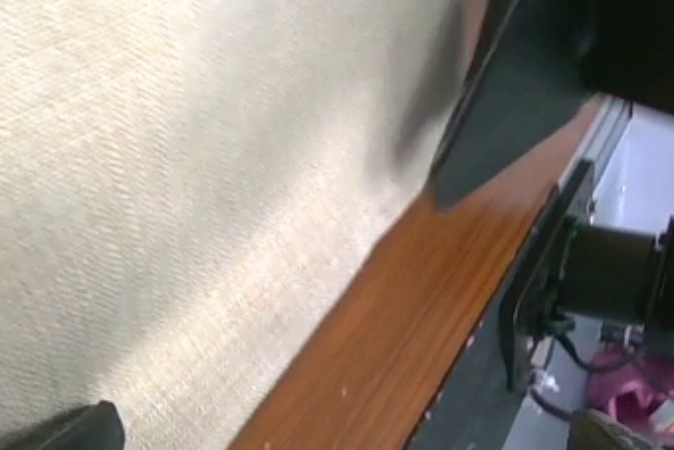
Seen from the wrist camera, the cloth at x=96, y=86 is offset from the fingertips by 1.7 in left.
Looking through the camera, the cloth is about 5.4 in away.
